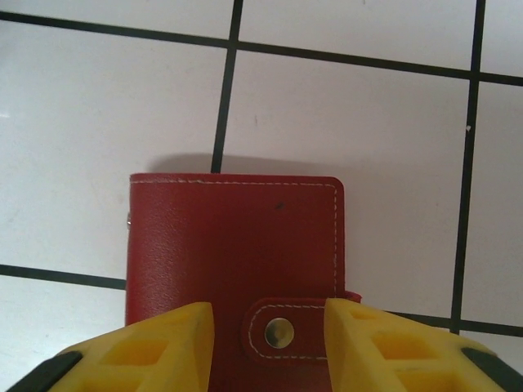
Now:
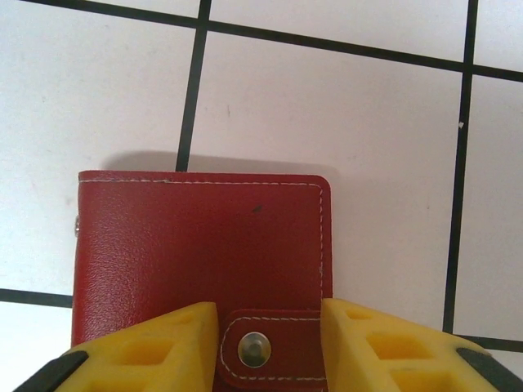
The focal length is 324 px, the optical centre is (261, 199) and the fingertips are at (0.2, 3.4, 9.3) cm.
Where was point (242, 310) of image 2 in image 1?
[267, 299]
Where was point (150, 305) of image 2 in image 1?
[187, 290]
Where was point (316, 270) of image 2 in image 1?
[331, 262]
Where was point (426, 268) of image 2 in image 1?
[435, 260]
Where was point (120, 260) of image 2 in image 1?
[163, 251]
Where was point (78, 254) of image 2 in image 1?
[130, 245]
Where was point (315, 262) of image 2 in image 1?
[330, 254]
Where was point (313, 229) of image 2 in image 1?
[328, 225]
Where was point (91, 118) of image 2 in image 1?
[139, 127]
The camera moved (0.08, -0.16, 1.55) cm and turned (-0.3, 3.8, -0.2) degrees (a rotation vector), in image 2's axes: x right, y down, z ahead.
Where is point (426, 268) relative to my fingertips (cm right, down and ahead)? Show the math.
Same point in image 1: (435, 260)
Lens distortion: small
Corrected for the turn = (435, 260) rotated by (0.3, -3.8, 0.2) degrees = (408, 257)
Parallax in x = 408 - 426 = -18 px
Pixels from centre = 408 - 261 = 147 px
Depth = (focal length × move right - pixels from centre × move ahead) / parallax = (324 × 0.08 - 147 × 1.55) / (-18) = (25.92 - 227.85) / (-18) = -201.93 / (-18) = 11.2 cm
Right of the camera = (x - centre x) × depth / focal length = (426 - 261) × 11.2 / 324 = 5.7 cm
Down from the camera = (y - centre y) × depth / focal length = (268 - 199) × 11.2 / 324 = 2.4 cm
From the fingertips = (right, down, depth) - fingertips = (5.7, 2.4, 11.2) - (0.2, 3.4, 9.3) = (5.5, -1.0, 1.9) cm
Between the fingers? no
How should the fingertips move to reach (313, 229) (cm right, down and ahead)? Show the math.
Same point in image 1: (328, 225)
Lens distortion: small
Corrected for the turn = (328, 225) rotated by (0.3, -3.8, 0.2) degrees = (306, 223)
Parallax in x = 306 - 313 = -7 px, too small to triangulate
Depth by eye ≈ 9.9 cm
Right of the camera = (x - centre x) × depth / focal length = (313 - 261) × 9.9 / 324 = 1.6 cm
Down from the camera = (y - centre y) × depth / focal length = (229 - 199) × 9.9 / 324 = 0.9 cm
From the fingertips = (right, down, depth) - fingertips = (1.6, 0.9, 9.9) - (0.2, 3.4, 9.3) = (1.4, -2.5, 0.6) cm
Between the fingers? no
